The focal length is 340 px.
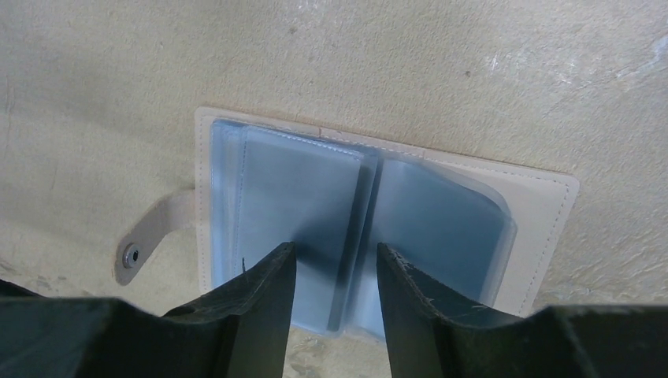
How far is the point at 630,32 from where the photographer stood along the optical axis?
108 mm

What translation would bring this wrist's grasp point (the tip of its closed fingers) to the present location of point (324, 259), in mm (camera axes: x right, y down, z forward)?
(-5, 3, 3)

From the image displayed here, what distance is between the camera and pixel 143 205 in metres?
0.18

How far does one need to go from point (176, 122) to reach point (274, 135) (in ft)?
0.18

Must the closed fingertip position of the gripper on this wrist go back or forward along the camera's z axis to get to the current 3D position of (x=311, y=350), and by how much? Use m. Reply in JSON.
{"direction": "forward", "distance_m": 0.044}

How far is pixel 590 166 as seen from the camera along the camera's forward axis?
4.90 inches

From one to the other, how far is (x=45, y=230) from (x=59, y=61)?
109mm

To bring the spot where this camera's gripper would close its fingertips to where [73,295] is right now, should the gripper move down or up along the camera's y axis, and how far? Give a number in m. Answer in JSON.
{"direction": "down", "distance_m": 0.042}

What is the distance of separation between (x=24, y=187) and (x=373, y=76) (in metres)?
0.22

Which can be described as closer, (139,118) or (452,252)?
(452,252)

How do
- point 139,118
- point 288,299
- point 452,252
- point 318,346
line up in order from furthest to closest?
point 318,346, point 139,118, point 452,252, point 288,299

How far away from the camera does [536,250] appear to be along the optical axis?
140mm

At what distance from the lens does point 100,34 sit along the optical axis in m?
0.15

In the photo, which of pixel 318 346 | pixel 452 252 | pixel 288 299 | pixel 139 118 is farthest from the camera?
pixel 318 346

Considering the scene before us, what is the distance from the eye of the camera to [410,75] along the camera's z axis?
0.421 feet

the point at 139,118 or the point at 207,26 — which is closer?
the point at 207,26

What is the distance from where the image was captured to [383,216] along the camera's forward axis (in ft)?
0.47

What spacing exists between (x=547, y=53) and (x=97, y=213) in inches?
9.11

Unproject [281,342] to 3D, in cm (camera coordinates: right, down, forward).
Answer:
(-1.8, 4.6, 10.5)

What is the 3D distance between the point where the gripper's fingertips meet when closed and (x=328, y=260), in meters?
0.005

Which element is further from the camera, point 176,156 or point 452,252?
point 176,156

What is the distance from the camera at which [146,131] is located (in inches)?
6.51

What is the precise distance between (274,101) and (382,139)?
0.159 ft

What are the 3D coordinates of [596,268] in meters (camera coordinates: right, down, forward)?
(0.104, 0.030, 0.137)

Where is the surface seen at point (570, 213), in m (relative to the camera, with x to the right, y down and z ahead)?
(0.090, 0.008, 0.132)

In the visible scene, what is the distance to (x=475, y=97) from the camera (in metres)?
0.13

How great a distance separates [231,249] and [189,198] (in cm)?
3.5
